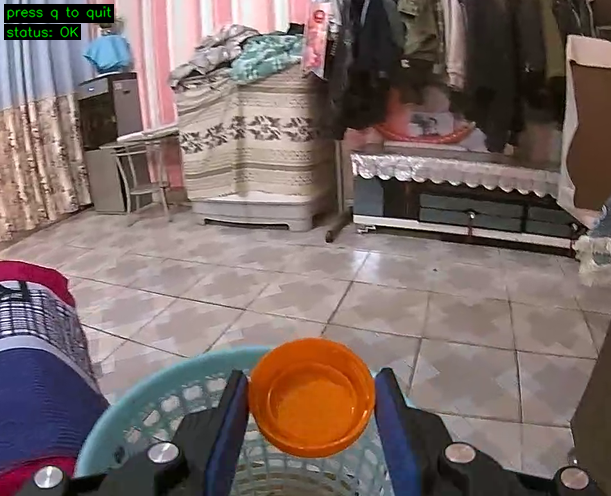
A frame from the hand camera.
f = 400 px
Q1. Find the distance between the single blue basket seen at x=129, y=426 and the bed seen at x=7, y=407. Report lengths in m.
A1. 0.13 meters

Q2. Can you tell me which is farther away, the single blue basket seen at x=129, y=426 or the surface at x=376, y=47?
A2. the surface at x=376, y=47

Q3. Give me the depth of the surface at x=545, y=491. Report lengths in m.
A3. 0.06 meters

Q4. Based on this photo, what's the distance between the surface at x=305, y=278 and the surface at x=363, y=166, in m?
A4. 0.65 meters

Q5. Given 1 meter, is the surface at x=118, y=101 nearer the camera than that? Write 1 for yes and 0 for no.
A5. 0

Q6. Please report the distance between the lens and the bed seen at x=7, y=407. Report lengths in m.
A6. 0.26 meters

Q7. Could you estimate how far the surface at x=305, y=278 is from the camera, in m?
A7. 1.57 meters

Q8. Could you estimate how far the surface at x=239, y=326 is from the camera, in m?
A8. 1.27 meters

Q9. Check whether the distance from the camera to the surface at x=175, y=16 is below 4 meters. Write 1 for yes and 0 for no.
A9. 1

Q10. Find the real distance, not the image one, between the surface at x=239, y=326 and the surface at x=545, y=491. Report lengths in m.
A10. 1.26 meters

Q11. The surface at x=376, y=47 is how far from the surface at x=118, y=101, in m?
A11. 1.87 meters

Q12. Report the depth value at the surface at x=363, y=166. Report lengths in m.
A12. 1.86 meters

